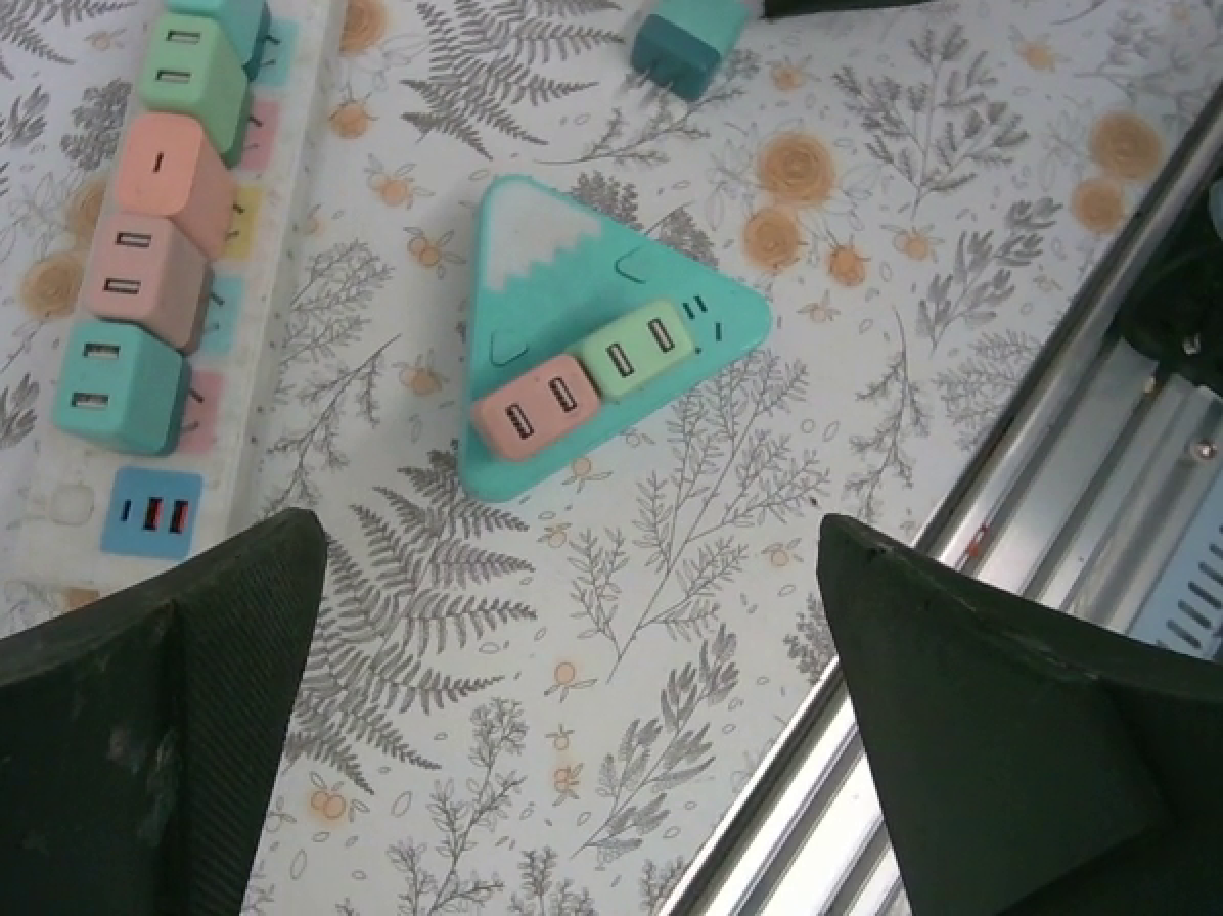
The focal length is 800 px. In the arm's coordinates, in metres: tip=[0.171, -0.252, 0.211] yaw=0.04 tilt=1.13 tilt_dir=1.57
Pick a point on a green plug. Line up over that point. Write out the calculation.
Green plug: at (635, 350)
Spot straight below the gripper: (533, 591)
Gap right in the picture ≈ 0.033 m
Gap up in the picture ≈ 0.081 m
Picture right, in the arm's axes = (cos(yaw), sin(yaw)) = (cos(0.04), sin(0.04)) = (0.999, 0.040)
Picture up, in the arm's axes = (-sin(yaw), cos(yaw)) = (-0.040, 0.999)
Move = gap right × picture right + gap up × picture up = 0.033 × (0.999, 0.040) + 0.081 × (-0.040, 0.999) = (0.030, 0.082) m
Target = tip + move = (0.171, -0.252) + (0.030, 0.082) = (0.201, -0.170) m
Distance to move = √(0.030² + 0.082²) = 0.087 m
Already lined up (within 0.02 m)? 0.087 ≥ 0.02, so no
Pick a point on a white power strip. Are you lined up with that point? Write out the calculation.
White power strip: at (58, 528)
Spot straight below the gripper: (533, 591)
Gap right in the picture ≈ -0.184 m
Gap up in the picture ≈ 0.020 m
Picture right, in the arm's axes = (cos(yaw), sin(yaw)) = (cos(0.04), sin(0.04)) = (0.999, 0.040)
Picture up, in the arm's axes = (-sin(yaw), cos(yaw)) = (-0.040, 0.999)
Move = gap right × picture right + gap up × picture up = -0.184 × (0.999, 0.040) + 0.020 × (-0.040, 0.999) = (-0.185, 0.013) m
Target = tip + move = (0.171, -0.252) + (-0.185, 0.013) = (-0.014, -0.239) m
Distance to move = √((-0.185)² + 0.013²) = 0.185 m
Lined up (within 0.02 m)? 0.185 ≥ 0.02, so no
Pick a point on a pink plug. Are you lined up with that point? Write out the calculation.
Pink plug: at (538, 411)
Spot straight below the gripper: (533, 591)
Gap right in the picture ≈ -0.001 m
Gap up in the picture ≈ 0.057 m
Picture right, in the arm's axes = (cos(yaw), sin(yaw)) = (cos(0.04), sin(0.04)) = (0.999, 0.040)
Picture up, in the arm's axes = (-sin(yaw), cos(yaw)) = (-0.040, 0.999)
Move = gap right × picture right + gap up × picture up = -0.001 × (0.999, 0.040) + 0.057 × (-0.040, 0.999) = (-0.003, 0.057) m
Target = tip + move = (0.171, -0.252) + (-0.003, 0.057) = (0.168, -0.195) m
Distance to move = √((-0.003)² + 0.057²) = 0.057 m
Lined up (within 0.02 m)? 0.057 ≥ 0.02, so no
